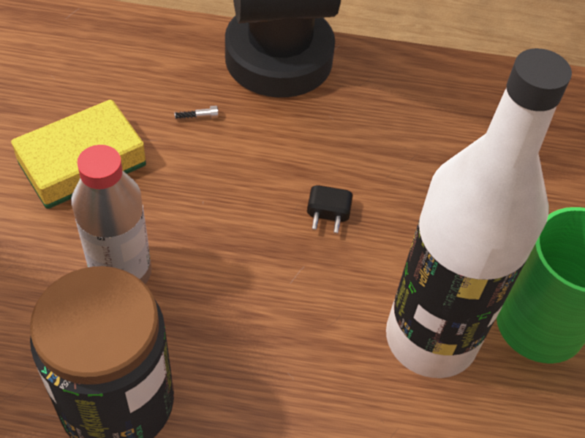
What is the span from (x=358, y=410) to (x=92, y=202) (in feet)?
0.83

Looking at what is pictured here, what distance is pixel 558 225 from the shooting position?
644 millimetres

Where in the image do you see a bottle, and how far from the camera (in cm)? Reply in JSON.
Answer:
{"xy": [477, 227], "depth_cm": 51.0}

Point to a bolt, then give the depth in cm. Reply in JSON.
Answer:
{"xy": [199, 113], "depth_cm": 80.1}

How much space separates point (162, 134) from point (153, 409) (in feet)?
0.98

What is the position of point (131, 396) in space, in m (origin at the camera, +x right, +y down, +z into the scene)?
(-0.103, 0.115, 0.545)

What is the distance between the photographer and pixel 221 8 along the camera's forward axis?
6.148ft

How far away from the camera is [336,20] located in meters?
1.87

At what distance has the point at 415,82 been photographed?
85.4 centimetres

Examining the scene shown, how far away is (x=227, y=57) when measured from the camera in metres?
0.83

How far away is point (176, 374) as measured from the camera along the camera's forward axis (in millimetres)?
655

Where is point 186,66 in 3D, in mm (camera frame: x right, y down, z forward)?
(-107, -154, 849)

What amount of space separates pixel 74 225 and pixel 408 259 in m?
0.30

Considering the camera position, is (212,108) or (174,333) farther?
(212,108)

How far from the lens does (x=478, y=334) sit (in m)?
0.62

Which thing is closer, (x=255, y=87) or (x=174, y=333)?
(x=174, y=333)

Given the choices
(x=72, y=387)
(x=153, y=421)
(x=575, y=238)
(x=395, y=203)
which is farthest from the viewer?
(x=395, y=203)

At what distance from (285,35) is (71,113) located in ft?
0.71

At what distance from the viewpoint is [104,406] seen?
0.54m

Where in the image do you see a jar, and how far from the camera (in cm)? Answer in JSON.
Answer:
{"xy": [103, 354], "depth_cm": 51.8}
